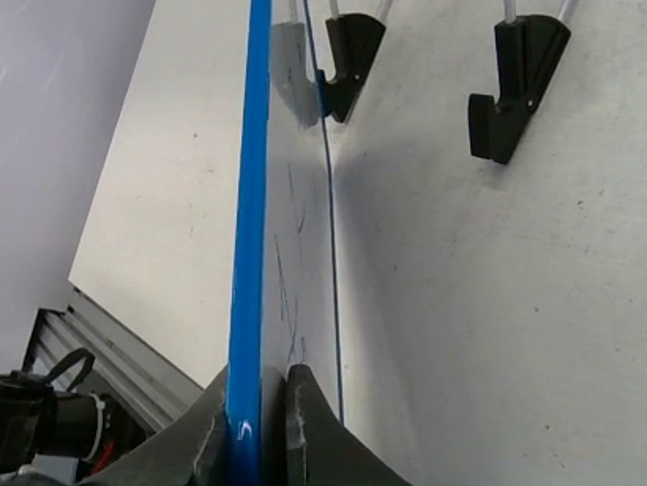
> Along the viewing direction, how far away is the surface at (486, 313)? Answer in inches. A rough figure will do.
12 in.
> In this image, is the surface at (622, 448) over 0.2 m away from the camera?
Yes.
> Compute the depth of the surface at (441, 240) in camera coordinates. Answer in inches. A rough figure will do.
14 in.
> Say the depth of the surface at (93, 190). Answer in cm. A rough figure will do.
87 cm.
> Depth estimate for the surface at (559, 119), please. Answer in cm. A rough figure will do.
31 cm.
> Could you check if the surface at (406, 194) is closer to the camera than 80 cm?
Yes.
